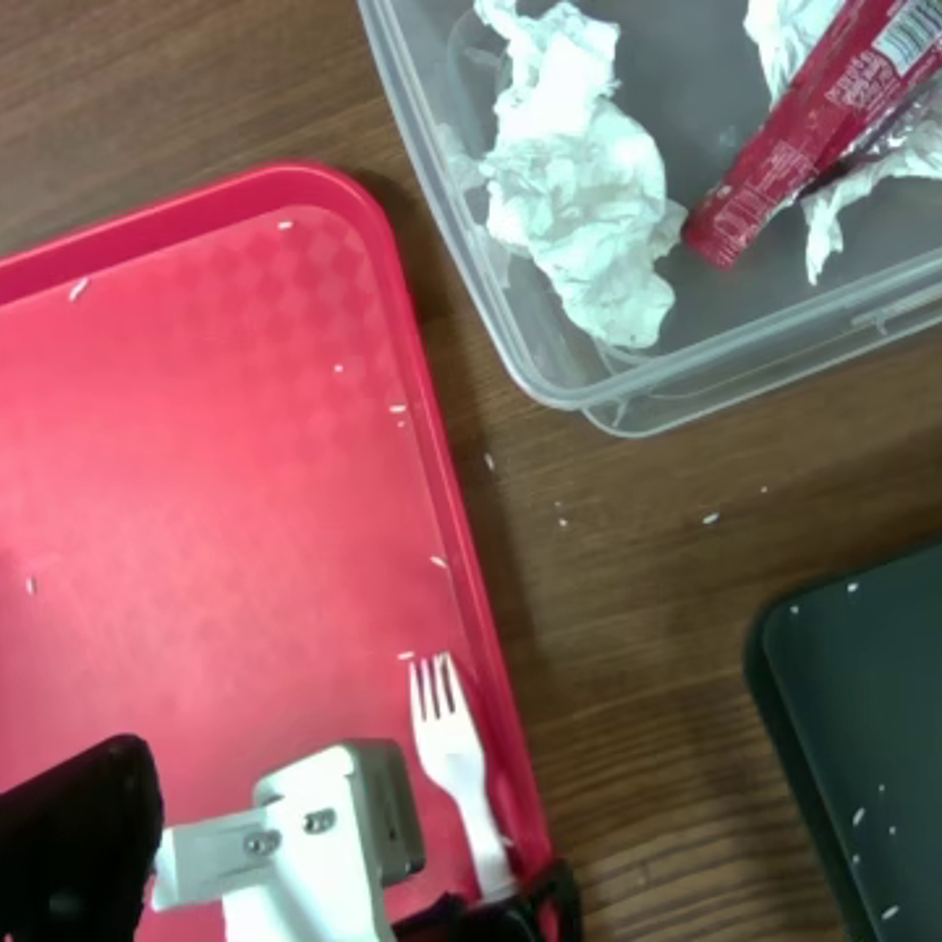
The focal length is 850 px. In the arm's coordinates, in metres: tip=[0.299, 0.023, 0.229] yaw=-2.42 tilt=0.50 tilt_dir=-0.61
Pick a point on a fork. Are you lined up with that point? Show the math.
Fork: at (448, 741)
Where the gripper would land: (649, 595)
Error right in the picture ≈ -0.077 m
Error up in the picture ≈ -0.057 m
Picture right, in the arm's axes = (cos(yaw), sin(yaw)) = (cos(-2.42), sin(-2.42)) = (-0.751, -0.661)
Picture up, in the arm's axes = (-sin(yaw), cos(yaw)) = (0.661, -0.751)
Move = error right × picture right + error up × picture up = -0.077 × (-0.751, -0.661) + (-0.057) × (0.661, -0.751) = (0.020, 0.094) m
Goal = tip + move = (0.299, 0.023) + (0.020, 0.094) = (0.319, 0.117) m
Length of the move = √(0.020² + 0.094²) = 0.096 m
Lined up (within 0.02 m)? 0.096 ≥ 0.02, so no
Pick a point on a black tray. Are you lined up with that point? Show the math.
Black tray: at (877, 679)
Where the gripper would land: (649, 595)
Error right in the picture ≈ 0.085 m
Error up in the picture ≈ -0.029 m
Picture right, in the arm's axes = (cos(yaw), sin(yaw)) = (cos(-2.42), sin(-2.42)) = (-0.751, -0.661)
Picture up, in the arm's axes = (-sin(yaw), cos(yaw)) = (0.661, -0.751)
Move = error right × picture right + error up × picture up = 0.085 × (-0.751, -0.661) + (-0.029) × (0.661, -0.751) = (-0.083, -0.034) m
Goal = tip + move = (0.299, 0.023) + (-0.083, -0.034) = (0.216, -0.011) m
Length of the move = √((-0.083)² + (-0.034)²) = 0.090 m
Lined up (within 0.02 m)? 0.090 ≥ 0.02, so no
